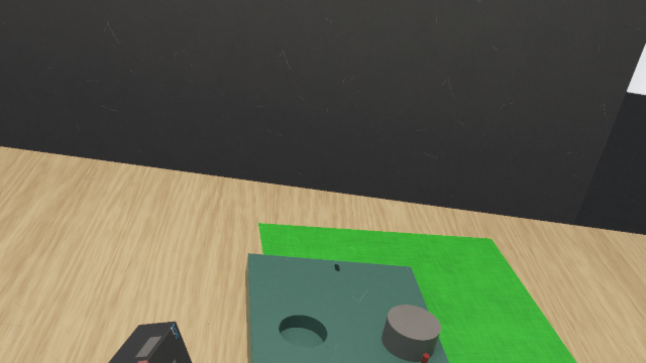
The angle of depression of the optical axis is 26 degrees.
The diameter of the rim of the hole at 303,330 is 0.043 meters.
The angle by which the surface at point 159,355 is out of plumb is 27 degrees.
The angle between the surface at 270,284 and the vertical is 90 degrees.
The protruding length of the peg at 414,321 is 0.024 meters.
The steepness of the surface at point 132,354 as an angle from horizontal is 26 degrees.
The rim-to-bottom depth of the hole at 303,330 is 0.014 meters.
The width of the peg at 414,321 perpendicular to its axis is 0.047 meters.
